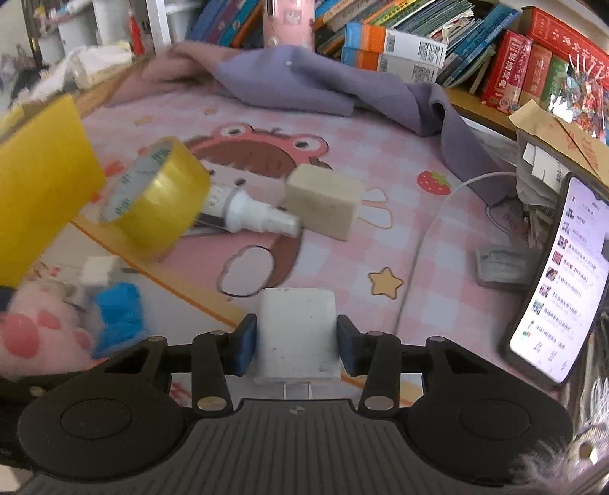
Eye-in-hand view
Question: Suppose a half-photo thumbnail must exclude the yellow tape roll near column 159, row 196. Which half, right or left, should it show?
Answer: Right

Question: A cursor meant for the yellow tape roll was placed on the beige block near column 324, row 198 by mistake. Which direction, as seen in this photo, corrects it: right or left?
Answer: Left

